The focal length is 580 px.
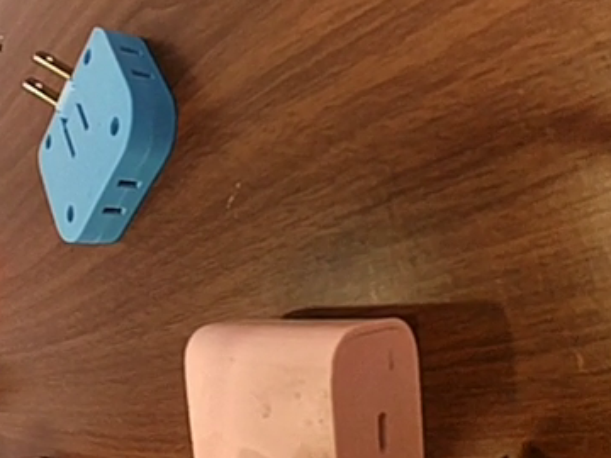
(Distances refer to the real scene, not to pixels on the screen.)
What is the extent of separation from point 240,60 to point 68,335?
0.462ft

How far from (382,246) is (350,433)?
0.134 feet

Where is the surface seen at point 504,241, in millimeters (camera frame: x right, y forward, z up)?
(36, 101, -3)

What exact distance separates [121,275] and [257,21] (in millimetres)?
99

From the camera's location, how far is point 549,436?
9.3 centimetres

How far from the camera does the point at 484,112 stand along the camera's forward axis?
10.3 cm

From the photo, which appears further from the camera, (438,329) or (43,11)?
(43,11)

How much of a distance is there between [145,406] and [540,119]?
0.152m

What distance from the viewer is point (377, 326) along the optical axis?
10.3 cm

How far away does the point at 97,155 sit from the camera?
0.172 meters

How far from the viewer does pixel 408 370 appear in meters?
0.108

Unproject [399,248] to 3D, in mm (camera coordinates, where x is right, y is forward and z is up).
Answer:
(19, 117, -4)

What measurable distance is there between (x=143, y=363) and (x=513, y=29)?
150 mm

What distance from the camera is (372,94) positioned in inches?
4.77

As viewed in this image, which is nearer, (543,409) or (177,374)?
(543,409)

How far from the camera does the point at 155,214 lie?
177mm

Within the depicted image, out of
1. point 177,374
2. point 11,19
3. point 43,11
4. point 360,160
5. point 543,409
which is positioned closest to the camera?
point 543,409

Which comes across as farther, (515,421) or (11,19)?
(11,19)

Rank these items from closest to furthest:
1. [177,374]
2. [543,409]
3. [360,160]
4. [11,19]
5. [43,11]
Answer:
[543,409], [360,160], [177,374], [43,11], [11,19]

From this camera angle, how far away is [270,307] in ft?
0.466

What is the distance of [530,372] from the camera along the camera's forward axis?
9.7 cm

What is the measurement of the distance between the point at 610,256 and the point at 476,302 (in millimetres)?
27

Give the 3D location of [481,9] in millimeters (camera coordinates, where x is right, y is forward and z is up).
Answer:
(34, 103, 43)
